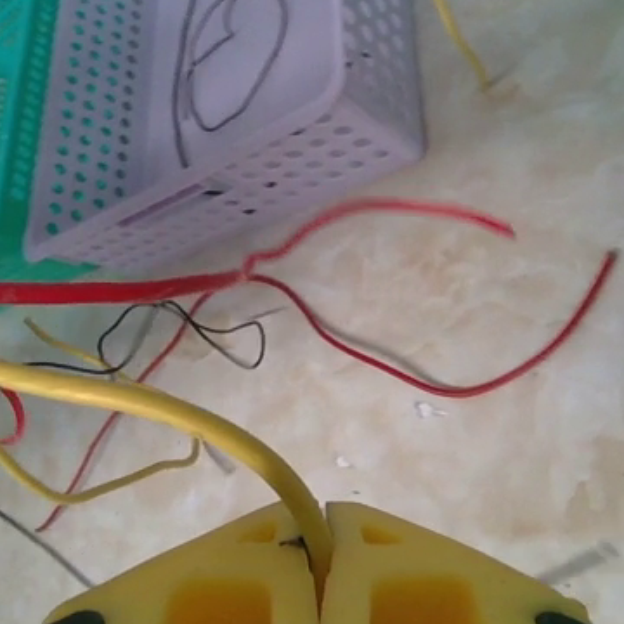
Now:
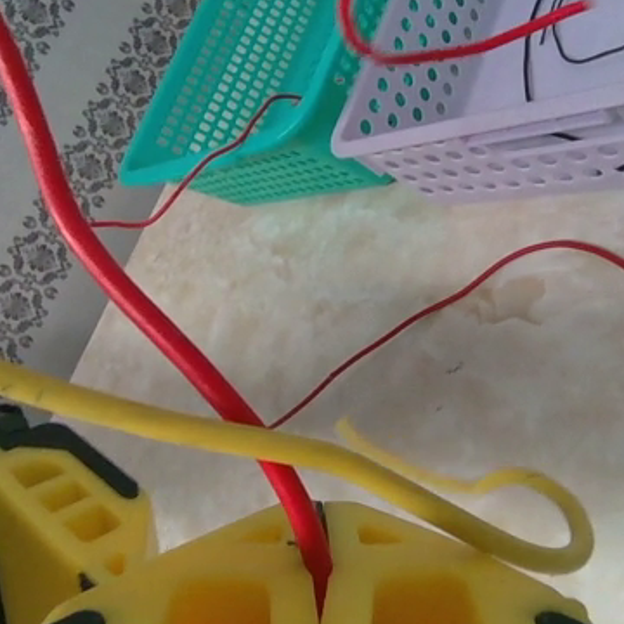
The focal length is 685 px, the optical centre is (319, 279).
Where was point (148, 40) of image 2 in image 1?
out of view
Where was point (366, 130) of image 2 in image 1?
[53, 231]
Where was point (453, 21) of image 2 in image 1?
[109, 117]
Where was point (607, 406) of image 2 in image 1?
[287, 395]
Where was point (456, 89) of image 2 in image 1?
[129, 171]
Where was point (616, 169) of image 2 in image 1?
[244, 213]
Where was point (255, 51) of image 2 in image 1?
out of view
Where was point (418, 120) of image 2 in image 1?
[99, 208]
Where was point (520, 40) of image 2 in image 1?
[170, 119]
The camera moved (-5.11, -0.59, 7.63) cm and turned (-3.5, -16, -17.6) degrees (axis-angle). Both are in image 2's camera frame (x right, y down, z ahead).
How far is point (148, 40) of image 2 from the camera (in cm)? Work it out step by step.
Match in image 1: out of view, so can't triangulate
Depth ≈ 82.9 cm
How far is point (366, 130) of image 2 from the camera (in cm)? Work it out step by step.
Match in image 1: (53, 231)
Lens distortion: small
Without the rotation = (53, 231) rotated by (3.5, 16, 17.6) degrees = (283, 147)
Disparity in x = 283 − 366 = -83 px
Pixels from centre = 283 − 319 = -36 px
Depth = (focal length × move right − pixels from centre × move ahead) ÷ disparity = (685 × (-5.11) − (-36) × 7.63) ÷ (-83) = (-3500.35 − (-274.68)) ÷ (-83) = -3225.67 ÷ (-83) = 38.9 cm
